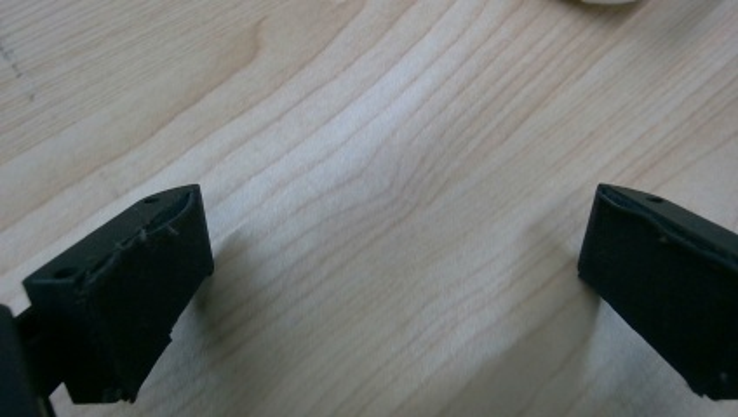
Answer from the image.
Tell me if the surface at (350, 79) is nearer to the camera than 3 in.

no

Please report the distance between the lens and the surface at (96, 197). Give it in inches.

roughly 4.0 in

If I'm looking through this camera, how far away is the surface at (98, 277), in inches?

roughly 2.1 in

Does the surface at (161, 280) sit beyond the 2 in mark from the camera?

yes

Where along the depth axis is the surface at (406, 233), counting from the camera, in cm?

roughly 9.8 cm

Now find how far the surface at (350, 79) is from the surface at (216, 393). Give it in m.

roughly 0.093 m

